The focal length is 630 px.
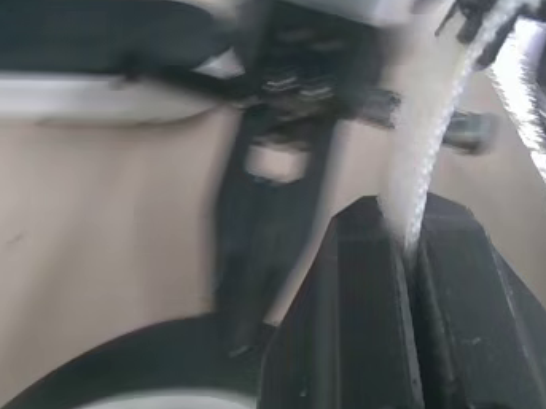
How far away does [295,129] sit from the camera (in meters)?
0.188

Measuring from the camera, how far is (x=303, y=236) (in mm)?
178

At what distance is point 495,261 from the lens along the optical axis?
0.222 ft

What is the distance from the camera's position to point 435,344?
61 mm

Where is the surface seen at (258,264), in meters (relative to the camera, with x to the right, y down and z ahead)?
(-0.004, 0.017, 0.176)

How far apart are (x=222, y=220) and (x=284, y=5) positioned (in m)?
0.062

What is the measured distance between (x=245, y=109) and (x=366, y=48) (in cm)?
4.5

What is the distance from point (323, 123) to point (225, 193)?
0.035 metres

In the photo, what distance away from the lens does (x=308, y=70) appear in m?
0.175

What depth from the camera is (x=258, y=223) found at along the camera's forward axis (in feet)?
0.584

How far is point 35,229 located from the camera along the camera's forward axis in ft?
0.838

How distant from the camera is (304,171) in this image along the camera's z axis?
0.183 m

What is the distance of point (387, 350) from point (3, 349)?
0.189 meters

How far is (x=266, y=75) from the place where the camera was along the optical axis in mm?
180

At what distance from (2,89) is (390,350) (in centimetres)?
28.4

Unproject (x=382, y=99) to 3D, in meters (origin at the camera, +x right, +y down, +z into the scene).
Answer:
(0.031, -0.030, 0.174)

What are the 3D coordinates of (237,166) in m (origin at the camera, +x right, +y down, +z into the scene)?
(-0.010, -0.011, 0.186)
